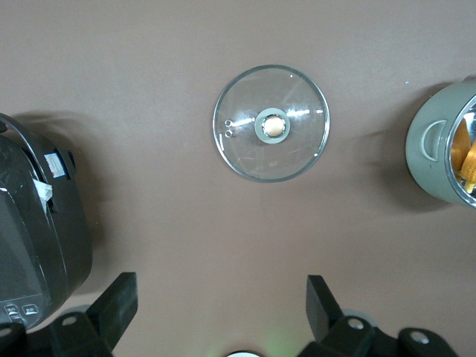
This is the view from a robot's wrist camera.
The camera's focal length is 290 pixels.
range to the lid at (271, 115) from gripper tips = 17.5 inches.
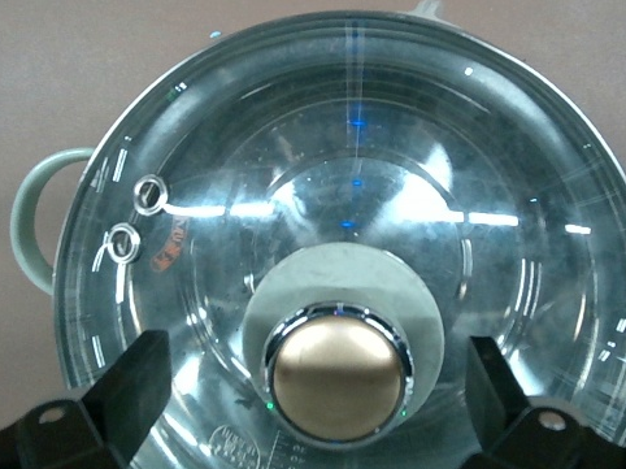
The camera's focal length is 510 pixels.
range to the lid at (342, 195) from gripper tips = 2.9 inches.
